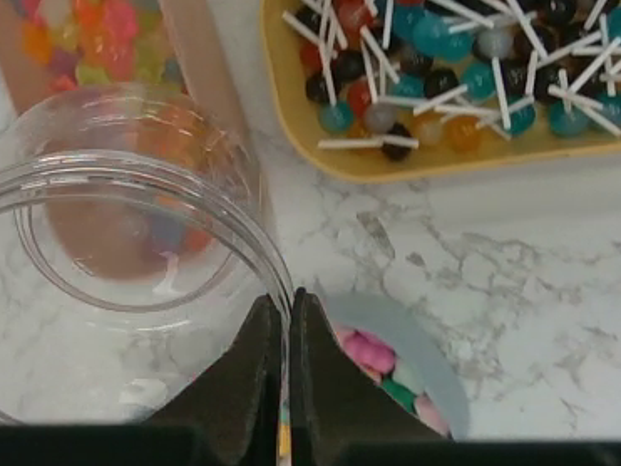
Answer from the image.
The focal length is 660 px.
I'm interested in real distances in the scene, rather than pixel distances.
pixel 280,29–pixel 79,356 distance	152 millimetres
farther from lens, pixel 317,421 or pixel 280,29	pixel 280,29
depth excess of pixel 327,91 over pixel 79,356	82 millimetres
